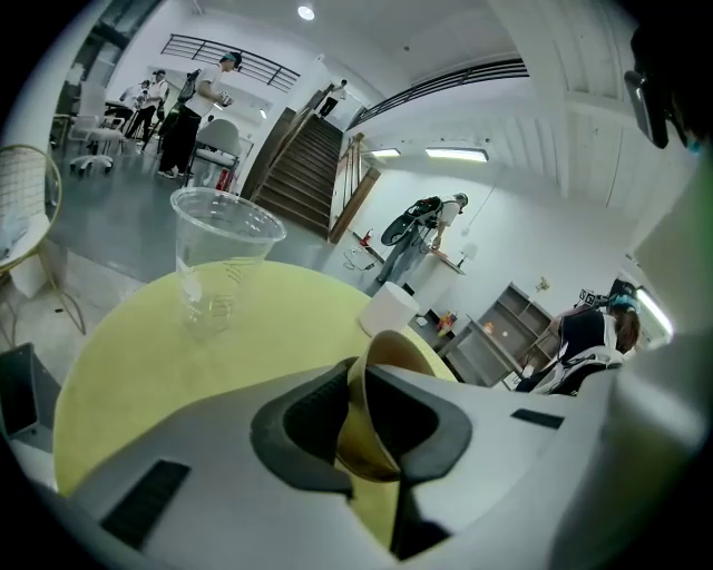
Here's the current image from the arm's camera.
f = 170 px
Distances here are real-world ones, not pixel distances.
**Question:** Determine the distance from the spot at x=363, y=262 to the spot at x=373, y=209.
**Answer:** 6.9 ft

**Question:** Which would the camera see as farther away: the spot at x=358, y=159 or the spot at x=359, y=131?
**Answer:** The spot at x=359, y=131

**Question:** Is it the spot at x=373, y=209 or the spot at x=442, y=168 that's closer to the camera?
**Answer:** The spot at x=442, y=168

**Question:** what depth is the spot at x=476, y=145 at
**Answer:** 5.6 ft

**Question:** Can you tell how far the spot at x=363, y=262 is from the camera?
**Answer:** 8.7 ft

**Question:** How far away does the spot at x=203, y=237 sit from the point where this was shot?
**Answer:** 0.3 ft

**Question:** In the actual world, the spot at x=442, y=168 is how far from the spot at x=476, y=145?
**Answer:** 3.0 ft

